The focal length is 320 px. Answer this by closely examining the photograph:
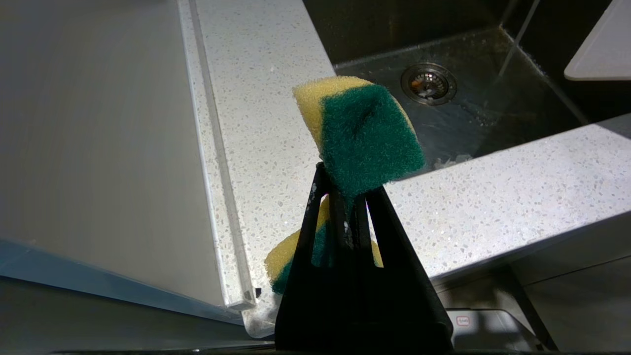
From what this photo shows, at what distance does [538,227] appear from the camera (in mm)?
305

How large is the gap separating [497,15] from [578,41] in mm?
176

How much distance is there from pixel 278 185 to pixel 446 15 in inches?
23.21

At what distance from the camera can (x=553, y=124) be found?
64.0 centimetres

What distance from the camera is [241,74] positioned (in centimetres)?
42.0

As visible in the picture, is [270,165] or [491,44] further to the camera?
[491,44]

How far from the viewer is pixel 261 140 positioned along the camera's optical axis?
37.2 cm

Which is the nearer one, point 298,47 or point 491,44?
point 298,47

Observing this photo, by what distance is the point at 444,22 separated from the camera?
2.289 ft

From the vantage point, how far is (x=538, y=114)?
65.4cm

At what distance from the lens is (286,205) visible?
1.100 ft

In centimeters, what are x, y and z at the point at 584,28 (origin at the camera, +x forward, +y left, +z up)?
(60.3, -51.1, 29.0)

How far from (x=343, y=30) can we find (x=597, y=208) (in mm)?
522

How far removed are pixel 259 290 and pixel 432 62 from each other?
2.114 feet

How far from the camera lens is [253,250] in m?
0.31

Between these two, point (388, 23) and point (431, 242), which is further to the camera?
point (388, 23)

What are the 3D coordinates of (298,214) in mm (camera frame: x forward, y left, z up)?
(326, 15, -32)

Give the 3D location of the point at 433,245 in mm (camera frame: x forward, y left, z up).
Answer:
(298, -111, -59)

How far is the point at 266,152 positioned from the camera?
365 mm

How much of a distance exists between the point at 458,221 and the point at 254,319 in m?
0.21

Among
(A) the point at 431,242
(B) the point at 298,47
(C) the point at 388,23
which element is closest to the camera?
(A) the point at 431,242

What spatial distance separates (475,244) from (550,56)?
608 mm

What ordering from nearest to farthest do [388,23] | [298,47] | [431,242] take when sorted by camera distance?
[431,242], [298,47], [388,23]
